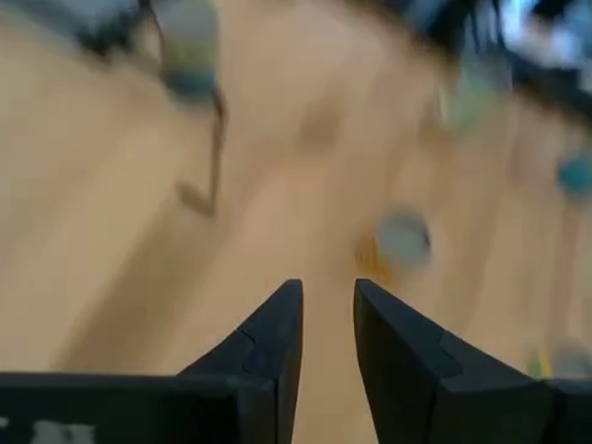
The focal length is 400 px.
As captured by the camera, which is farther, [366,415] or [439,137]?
[439,137]

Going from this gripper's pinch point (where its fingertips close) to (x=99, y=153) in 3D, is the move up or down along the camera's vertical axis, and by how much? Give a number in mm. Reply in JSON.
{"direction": "up", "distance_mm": 68}

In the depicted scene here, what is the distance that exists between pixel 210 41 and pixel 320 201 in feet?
0.694

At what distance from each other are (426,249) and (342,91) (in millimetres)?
258

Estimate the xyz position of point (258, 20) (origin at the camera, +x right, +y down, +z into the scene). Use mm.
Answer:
(-54, -287, 568)

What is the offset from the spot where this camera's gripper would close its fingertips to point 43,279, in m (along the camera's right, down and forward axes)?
(-0.160, 0.014, 0.126)

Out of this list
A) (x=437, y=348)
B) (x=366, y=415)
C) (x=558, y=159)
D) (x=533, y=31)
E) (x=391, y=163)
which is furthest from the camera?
(x=533, y=31)

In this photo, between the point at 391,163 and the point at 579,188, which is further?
the point at 579,188

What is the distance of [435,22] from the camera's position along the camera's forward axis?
631 mm

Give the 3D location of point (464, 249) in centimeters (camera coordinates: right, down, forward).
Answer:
(20.9, 3.5, 49.7)

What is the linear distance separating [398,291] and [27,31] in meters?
0.421

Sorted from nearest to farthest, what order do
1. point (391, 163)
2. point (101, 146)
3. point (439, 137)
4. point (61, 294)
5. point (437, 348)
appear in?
point (437, 348)
point (61, 294)
point (101, 146)
point (391, 163)
point (439, 137)

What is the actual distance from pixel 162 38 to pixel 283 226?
233 mm

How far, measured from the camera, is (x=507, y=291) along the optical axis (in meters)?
0.489

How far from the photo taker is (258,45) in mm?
548

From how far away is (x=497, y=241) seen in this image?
1.690 ft

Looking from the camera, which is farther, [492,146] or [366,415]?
[492,146]

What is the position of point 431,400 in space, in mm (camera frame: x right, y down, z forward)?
(20, 27, 59)

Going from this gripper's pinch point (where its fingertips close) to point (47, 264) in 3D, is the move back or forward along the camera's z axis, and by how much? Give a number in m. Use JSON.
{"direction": "forward", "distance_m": 0.130}

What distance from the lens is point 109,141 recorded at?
0.920 feet

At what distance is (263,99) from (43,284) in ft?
1.174

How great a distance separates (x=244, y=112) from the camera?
0.499 metres

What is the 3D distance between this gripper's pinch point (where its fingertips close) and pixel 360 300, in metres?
0.015

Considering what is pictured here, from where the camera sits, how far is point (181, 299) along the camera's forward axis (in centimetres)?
39.2

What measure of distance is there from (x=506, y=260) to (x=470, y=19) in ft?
1.237

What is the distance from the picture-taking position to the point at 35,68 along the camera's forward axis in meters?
0.289

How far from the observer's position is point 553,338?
18.81 inches
